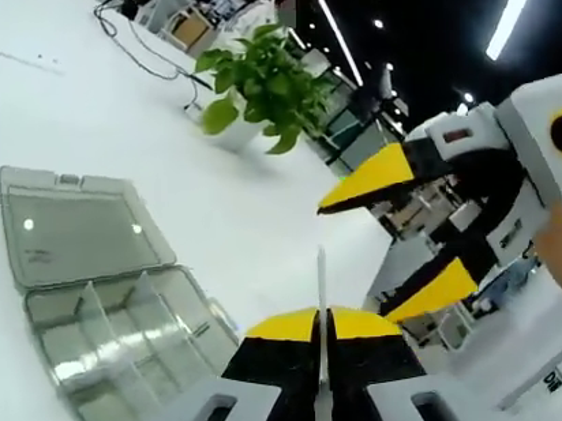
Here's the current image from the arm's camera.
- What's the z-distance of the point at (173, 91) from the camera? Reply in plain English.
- About 27.2 inches from the camera.
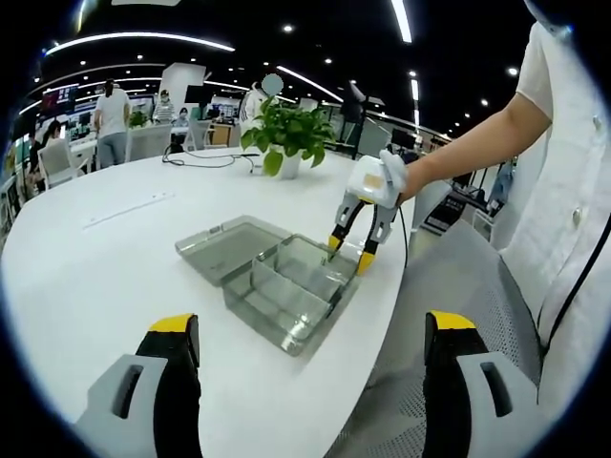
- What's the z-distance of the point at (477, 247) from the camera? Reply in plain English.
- About 9.1 inches from the camera.
